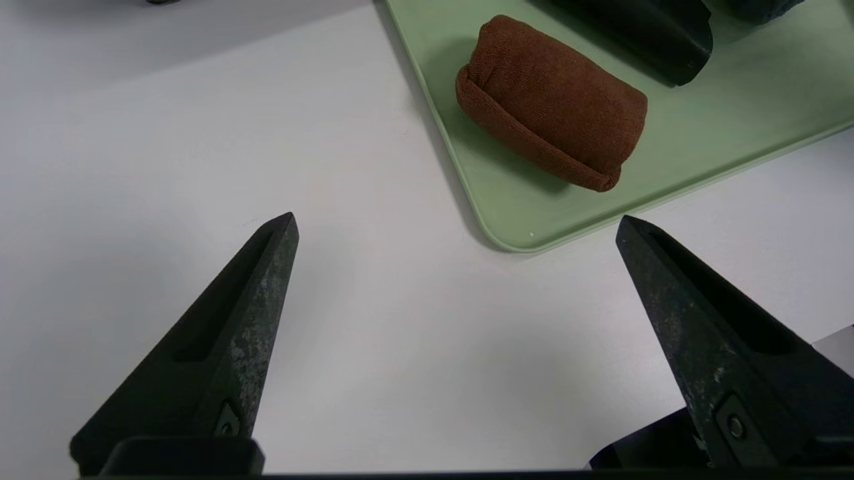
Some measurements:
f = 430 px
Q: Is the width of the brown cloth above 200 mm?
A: No.
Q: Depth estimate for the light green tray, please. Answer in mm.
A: 339
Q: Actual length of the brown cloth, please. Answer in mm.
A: 112
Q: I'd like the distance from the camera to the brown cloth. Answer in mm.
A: 260
